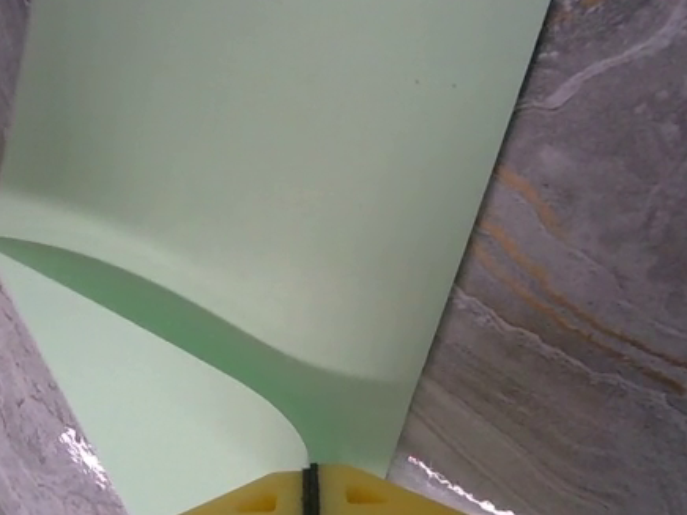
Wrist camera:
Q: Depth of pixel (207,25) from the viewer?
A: 115mm
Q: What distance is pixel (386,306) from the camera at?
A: 107mm
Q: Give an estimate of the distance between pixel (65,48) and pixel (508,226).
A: 101mm
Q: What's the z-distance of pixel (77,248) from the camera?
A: 136mm
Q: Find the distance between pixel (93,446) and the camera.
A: 142mm
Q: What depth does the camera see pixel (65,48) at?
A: 131mm
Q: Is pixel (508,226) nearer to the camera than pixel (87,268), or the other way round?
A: pixel (508,226)
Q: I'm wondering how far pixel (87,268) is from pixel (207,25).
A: 59mm
